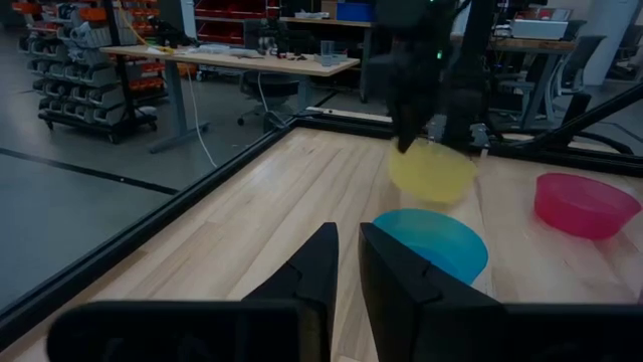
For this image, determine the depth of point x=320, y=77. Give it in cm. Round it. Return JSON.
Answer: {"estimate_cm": 532}
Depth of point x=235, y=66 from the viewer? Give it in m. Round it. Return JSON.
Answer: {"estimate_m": 2.28}
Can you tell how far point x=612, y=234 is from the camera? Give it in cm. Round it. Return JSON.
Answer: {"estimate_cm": 42}
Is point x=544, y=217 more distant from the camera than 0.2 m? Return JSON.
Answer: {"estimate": true}
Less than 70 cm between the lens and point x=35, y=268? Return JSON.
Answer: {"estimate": false}
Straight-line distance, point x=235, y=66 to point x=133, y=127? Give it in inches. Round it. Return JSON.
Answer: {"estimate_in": 69}
